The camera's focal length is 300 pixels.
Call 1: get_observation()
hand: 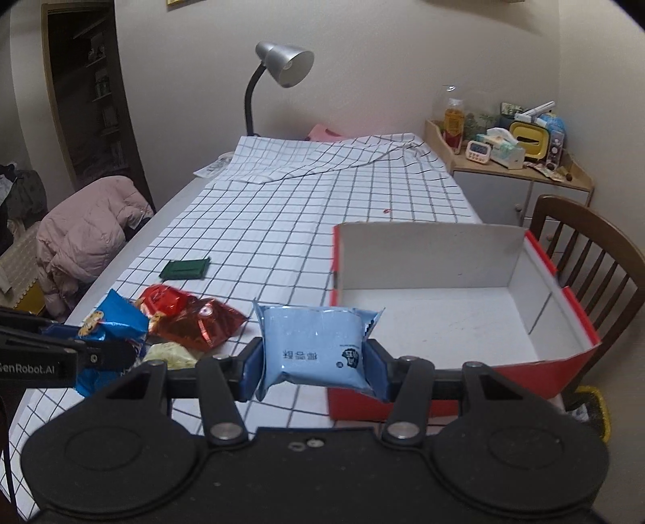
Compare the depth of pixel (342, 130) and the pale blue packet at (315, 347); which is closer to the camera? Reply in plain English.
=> Looking at pixel (342, 130) and the pale blue packet at (315, 347), the camera sits closer to the pale blue packet at (315, 347).
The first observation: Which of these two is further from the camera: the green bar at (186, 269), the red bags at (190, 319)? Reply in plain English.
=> Between the green bar at (186, 269) and the red bags at (190, 319), the more distant from the lens is the green bar.
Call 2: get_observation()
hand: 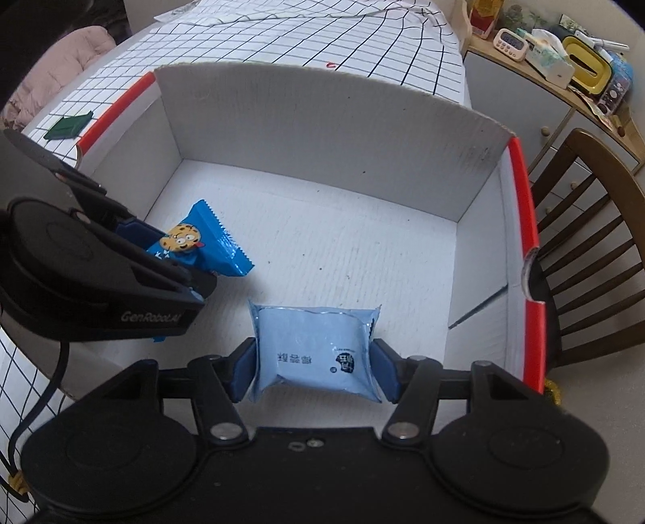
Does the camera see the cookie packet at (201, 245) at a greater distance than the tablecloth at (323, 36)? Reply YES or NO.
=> NO.
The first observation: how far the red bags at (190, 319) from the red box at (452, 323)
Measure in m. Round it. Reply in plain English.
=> A string stretched from the red bags at (190, 319) to the red box at (452, 323) would measure 0.34 m.
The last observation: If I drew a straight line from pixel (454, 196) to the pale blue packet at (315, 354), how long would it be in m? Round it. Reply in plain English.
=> Taking depth into account, pixel (454, 196) and the pale blue packet at (315, 354) are 0.17 m apart.
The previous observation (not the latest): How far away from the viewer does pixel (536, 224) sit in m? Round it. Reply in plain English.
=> From the lens, pixel (536, 224) is about 0.72 m away.
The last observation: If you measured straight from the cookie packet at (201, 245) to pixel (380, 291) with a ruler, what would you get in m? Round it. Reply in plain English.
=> Measured in 3D, the distance from the cookie packet at (201, 245) to pixel (380, 291) is 0.13 m.
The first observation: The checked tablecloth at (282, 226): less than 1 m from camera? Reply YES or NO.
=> YES.
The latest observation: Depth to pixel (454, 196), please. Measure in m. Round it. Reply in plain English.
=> The camera is separated from pixel (454, 196) by 0.22 m.
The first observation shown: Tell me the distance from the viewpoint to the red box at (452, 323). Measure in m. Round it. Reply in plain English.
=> The red box at (452, 323) has a depth from the camera of 0.37 m.
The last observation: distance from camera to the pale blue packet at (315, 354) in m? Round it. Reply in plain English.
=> Measured from the camera, the pale blue packet at (315, 354) is 0.13 m away.
